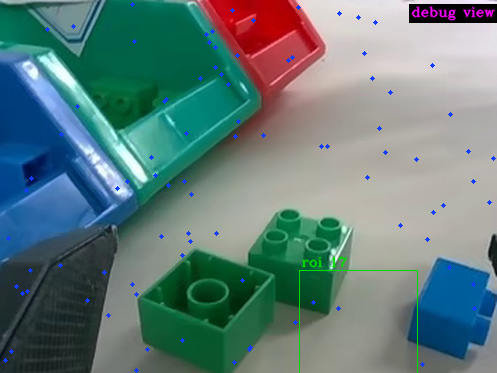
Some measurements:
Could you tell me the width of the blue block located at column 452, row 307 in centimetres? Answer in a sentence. It measures about 2.4 cm.
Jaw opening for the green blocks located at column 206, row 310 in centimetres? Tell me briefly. roughly 3.8 cm
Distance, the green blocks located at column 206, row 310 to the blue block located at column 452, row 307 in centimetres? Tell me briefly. 7.9 cm or so.
